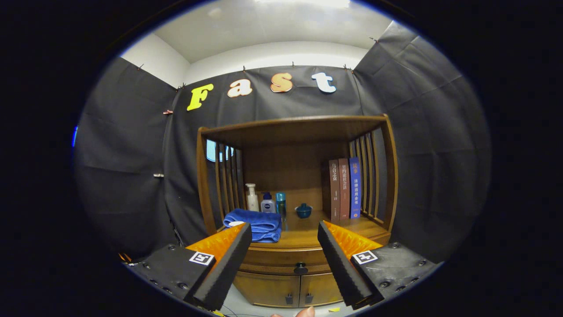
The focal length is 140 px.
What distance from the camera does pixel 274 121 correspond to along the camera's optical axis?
1.133 ft

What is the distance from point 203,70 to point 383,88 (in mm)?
1870

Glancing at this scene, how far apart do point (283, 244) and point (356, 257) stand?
346 millimetres

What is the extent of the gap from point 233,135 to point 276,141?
0.190 meters

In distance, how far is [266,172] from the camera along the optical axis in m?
0.682

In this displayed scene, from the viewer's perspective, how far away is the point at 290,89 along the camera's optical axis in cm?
100.4

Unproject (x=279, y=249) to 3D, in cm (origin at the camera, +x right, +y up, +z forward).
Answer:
(-1.4, -25.8, 32.0)

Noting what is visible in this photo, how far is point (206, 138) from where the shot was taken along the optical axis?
0.387 metres

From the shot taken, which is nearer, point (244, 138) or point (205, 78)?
point (244, 138)

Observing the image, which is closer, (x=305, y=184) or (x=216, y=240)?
(x=216, y=240)

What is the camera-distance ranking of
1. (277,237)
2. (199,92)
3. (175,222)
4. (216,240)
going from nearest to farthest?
(216,240), (277,237), (175,222), (199,92)

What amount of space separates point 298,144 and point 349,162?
257 mm

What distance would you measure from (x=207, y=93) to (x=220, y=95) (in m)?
0.174

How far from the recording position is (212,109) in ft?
3.354

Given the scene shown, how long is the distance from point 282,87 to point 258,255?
47.84 inches

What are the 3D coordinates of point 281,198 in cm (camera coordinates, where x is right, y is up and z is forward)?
(-1.1, -15.0, 53.4)

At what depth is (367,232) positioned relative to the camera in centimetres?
33.6

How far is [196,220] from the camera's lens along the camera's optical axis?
0.960 meters

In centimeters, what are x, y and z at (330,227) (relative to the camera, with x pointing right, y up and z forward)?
(4.4, -7.1, 12.2)

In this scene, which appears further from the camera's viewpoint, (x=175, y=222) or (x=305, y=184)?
(x=175, y=222)

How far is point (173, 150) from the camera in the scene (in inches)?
39.04

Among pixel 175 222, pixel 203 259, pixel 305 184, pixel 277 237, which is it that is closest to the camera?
pixel 203 259

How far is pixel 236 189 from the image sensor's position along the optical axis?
57.4cm
